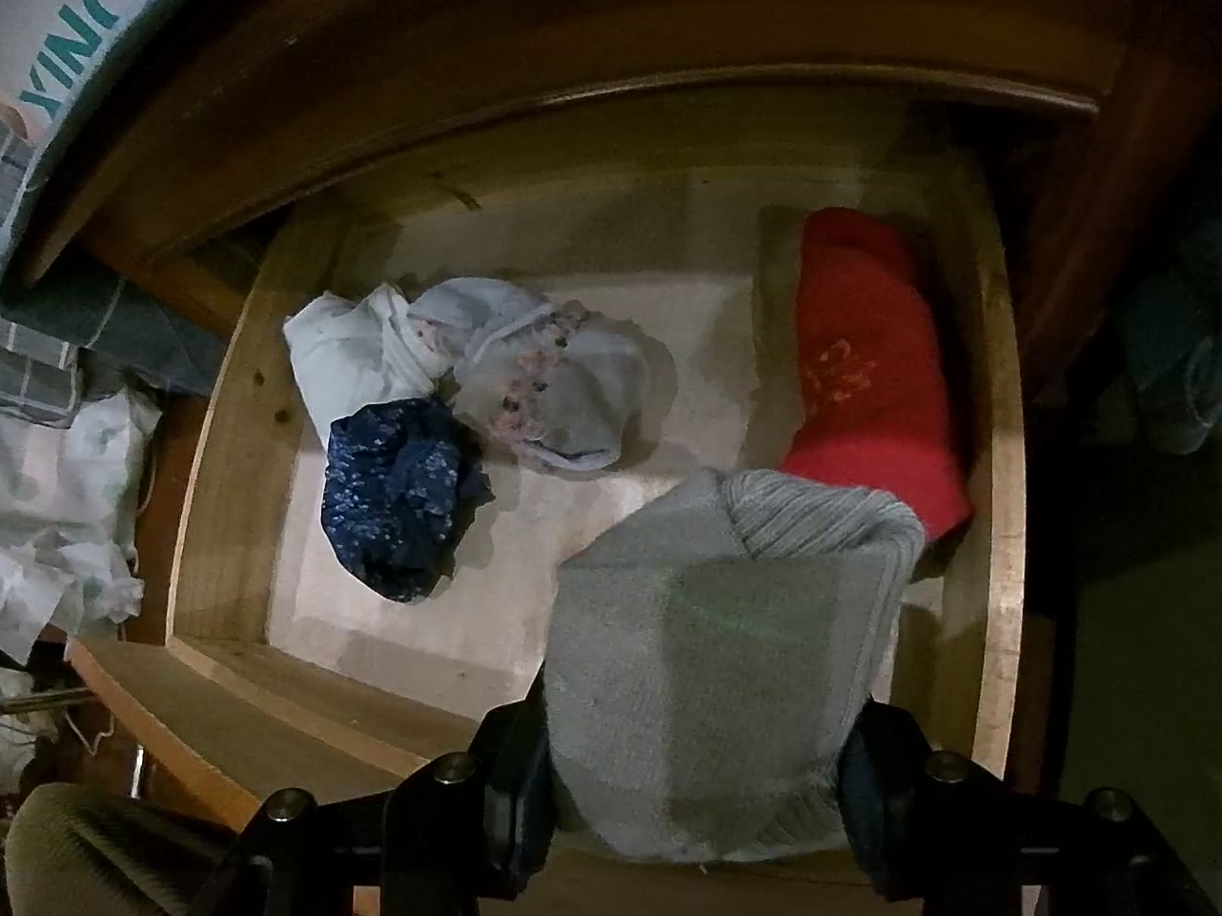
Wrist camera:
[INFO] distance the red cloth at (869, 355) to the grey knitted garment at (721, 630): 125 millimetres
[INFO] the grey knitted garment est. width: 50 millimetres
[INFO] the red cloth observed depth: 177 millimetres
[INFO] the grey knitted garment distance from viewpoint: 84 millimetres
